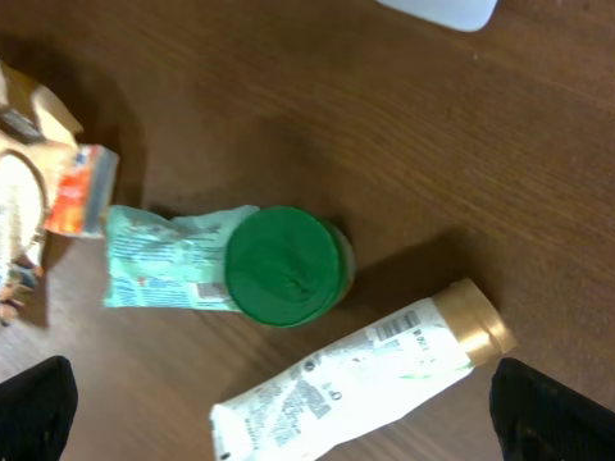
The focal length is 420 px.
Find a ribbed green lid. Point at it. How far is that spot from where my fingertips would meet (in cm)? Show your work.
Where the fingertips would meet: pixel (276, 381), depth ≈ 9.5 cm
Ribbed green lid: pixel (285, 268), depth ≈ 22.6 cm
Ahead = object depth − fingertip depth = 22.6 − 9.5 = 13.1 cm
Right of the fingertips ≈ 0.5 cm
Down from the fingertips ≈ -1.4 cm
Distance = √(ahead² + right² + down²) = √(13.1² + 0.5² + (-1.4)²) = 13.2 cm
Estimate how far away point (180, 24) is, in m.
0.358
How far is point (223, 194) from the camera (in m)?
0.333
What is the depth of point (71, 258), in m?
0.369
